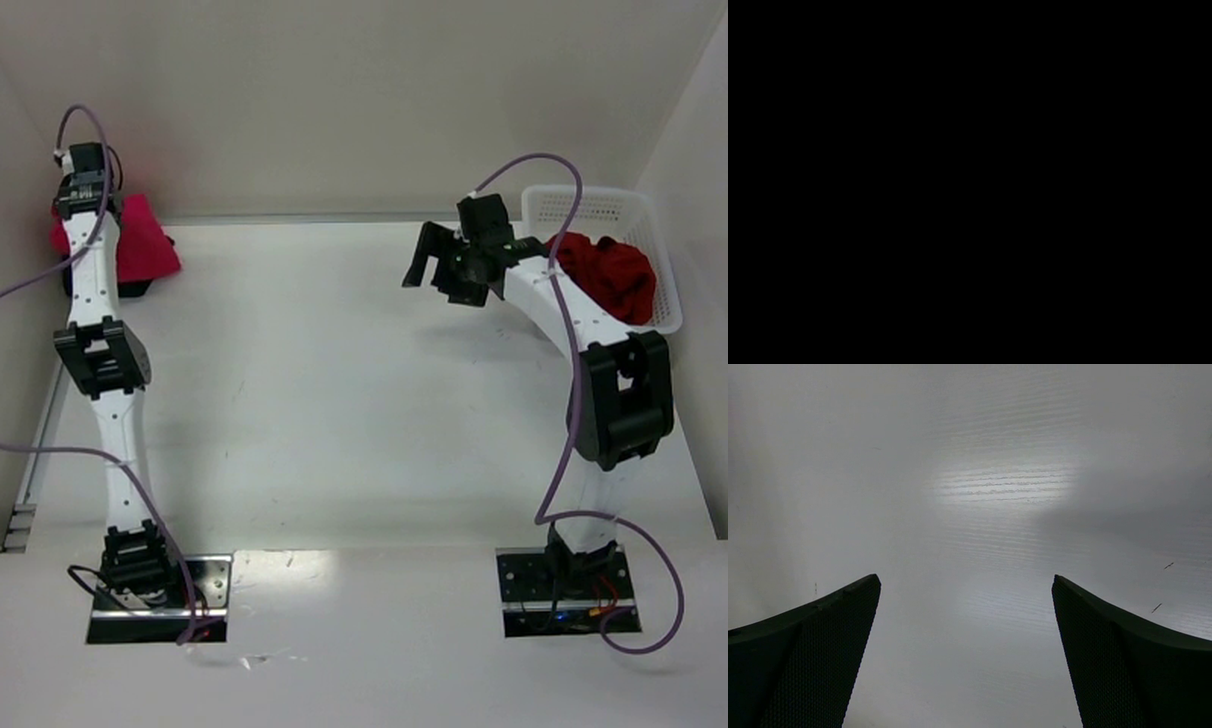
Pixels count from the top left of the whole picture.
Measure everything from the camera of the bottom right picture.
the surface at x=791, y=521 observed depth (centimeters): 42.1
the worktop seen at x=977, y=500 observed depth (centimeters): 28.3
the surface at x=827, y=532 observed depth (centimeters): 39.2
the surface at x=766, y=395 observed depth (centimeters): 38.3
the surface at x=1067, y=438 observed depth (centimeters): 23.6
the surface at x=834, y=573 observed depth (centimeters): 40.5
